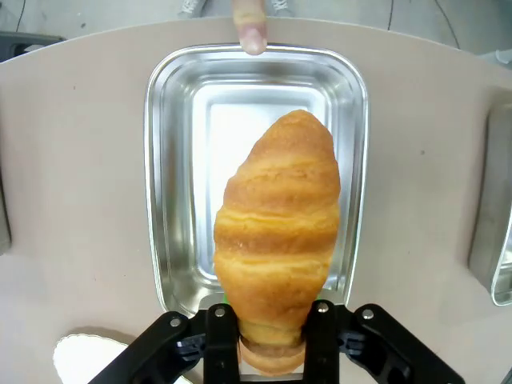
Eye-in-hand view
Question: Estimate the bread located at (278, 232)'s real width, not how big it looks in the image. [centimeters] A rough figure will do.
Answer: 5 centimeters

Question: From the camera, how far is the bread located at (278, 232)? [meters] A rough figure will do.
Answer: 0.10 meters

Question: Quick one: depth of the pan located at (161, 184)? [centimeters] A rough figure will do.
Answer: 17 centimeters

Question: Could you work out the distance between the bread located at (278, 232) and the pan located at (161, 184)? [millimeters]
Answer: 97 millimeters

